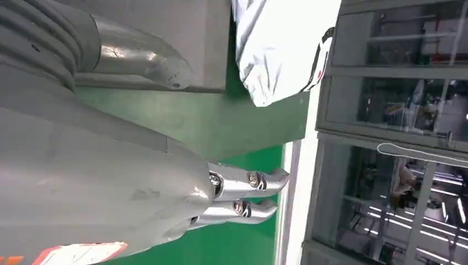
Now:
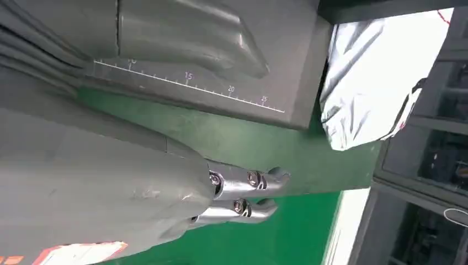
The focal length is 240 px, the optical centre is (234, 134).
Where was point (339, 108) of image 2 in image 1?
[253, 65]
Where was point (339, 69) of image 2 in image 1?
[246, 25]
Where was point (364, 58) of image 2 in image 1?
[266, 11]
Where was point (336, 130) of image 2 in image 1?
[255, 87]
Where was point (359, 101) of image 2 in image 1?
[271, 55]
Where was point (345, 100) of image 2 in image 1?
[257, 56]
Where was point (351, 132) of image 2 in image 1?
[269, 87]
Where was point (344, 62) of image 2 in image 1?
[249, 17]
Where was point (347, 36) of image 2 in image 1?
out of view
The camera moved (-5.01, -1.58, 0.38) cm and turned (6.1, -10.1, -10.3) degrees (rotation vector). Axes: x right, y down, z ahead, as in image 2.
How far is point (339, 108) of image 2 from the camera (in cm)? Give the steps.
In image 1: (253, 65)
Lens distortion: small
Corrected for the turn = (253, 65) rotated by (-6.1, 10.1, 10.3) degrees = (306, 98)
Shift in x = 306 - 339 = -33 px
Pixels from centre = 306 - 234 = 72 px
Depth = (focal length × move right - pixels from centre × move ahead) / shift = (240 × (-5.01) - 72 × 0.38) / (-33) = (-1202.4 - 27.36) / (-33) = -1229.76 / (-33) = 37.3 cm
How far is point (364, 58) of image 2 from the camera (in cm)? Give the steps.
In image 1: (266, 11)
Lens distortion: small
Corrected for the turn = (266, 11) rotated by (-6.1, 10.1, 10.3) degrees = (327, 48)
Shift in x = 327 - 364 = -37 px
Pixels from centre = 327 - 234 = 93 px
Depth = (focal length × move right - pixels from centre × move ahead) / shift = (240 × (-5.01) - 93 × 0.38) / (-37) = (-1202.4 - 35.34) / (-37) = -1237.74 / (-37) = 33.5 cm
